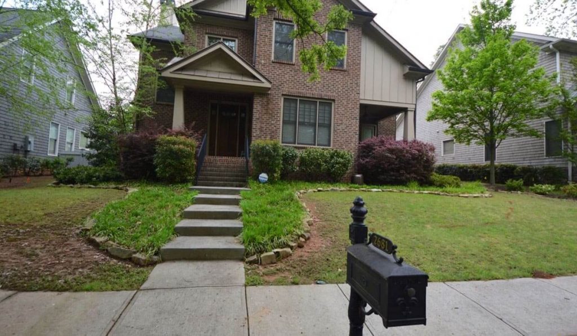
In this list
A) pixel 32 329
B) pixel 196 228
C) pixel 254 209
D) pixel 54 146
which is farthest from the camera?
pixel 54 146

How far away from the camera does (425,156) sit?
33.0 feet

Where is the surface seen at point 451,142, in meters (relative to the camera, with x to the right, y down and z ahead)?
(10.09, -1.60, 17.03)

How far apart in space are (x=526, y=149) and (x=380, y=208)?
37.3ft

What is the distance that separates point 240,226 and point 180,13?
364 inches

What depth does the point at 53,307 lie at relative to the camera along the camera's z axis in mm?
2666

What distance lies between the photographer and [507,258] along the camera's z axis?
412 centimetres

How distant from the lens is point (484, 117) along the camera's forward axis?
11.5 meters

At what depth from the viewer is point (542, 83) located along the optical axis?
1024 cm

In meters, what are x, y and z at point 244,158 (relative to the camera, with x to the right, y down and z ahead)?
(-1.50, -0.31, 9.47)

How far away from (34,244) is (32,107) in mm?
6862

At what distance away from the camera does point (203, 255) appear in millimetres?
3924

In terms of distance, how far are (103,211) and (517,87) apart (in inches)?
548

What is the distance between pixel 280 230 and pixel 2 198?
693 centimetres

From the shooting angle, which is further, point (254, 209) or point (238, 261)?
point (254, 209)

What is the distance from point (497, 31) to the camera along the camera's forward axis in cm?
1212

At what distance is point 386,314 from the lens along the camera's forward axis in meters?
1.27

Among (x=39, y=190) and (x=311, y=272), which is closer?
(x=311, y=272)

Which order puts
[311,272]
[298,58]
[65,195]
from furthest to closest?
[298,58] > [65,195] > [311,272]

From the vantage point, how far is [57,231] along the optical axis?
14.9ft

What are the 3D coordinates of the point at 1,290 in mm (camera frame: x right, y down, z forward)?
(-3059, 1311, 2939)

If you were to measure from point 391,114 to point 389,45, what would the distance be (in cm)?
306

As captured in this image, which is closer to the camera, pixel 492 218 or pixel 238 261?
pixel 238 261
